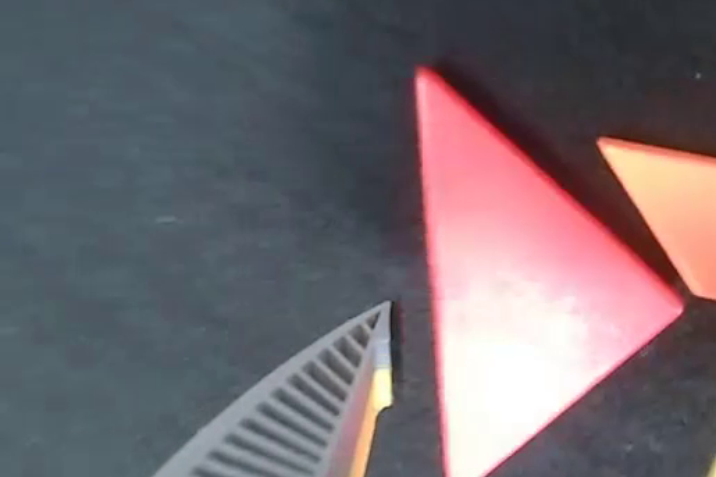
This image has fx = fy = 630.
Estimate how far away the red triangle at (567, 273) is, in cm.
12.5
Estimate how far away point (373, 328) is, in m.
0.119
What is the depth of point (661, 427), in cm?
13.6
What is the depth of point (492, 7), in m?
0.109
